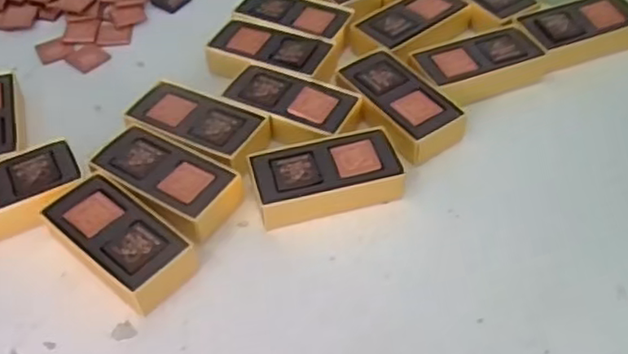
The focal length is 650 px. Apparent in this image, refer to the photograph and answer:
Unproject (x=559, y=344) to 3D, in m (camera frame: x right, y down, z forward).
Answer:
(0.162, 0.111, 0.430)

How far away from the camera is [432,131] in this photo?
0.534m

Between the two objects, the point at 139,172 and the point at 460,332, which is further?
the point at 139,172

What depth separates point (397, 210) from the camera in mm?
515

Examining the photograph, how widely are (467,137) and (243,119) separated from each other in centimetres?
18.9

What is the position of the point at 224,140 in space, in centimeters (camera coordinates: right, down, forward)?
(-7.3, -2.9, 53.2)

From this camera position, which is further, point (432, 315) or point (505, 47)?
point (505, 47)

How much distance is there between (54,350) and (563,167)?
1.352ft

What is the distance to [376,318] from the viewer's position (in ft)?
1.489

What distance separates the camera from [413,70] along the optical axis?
1.918 feet

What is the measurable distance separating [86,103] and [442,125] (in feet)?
1.082

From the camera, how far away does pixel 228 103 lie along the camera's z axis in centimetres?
56.3

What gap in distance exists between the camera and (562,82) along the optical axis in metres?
0.573

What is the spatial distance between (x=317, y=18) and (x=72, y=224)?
30.7 centimetres

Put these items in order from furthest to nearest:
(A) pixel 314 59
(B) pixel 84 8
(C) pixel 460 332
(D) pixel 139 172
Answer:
(B) pixel 84 8
(A) pixel 314 59
(D) pixel 139 172
(C) pixel 460 332

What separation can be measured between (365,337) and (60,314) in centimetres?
21.4

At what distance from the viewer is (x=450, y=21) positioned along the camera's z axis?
0.637 meters

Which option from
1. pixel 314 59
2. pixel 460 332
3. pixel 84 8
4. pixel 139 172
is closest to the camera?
pixel 460 332

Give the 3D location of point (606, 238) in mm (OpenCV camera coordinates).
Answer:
(221, 46, 491)

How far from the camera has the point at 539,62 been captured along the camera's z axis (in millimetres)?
585

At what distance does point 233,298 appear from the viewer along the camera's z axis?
0.466 meters

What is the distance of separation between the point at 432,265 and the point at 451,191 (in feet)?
0.236
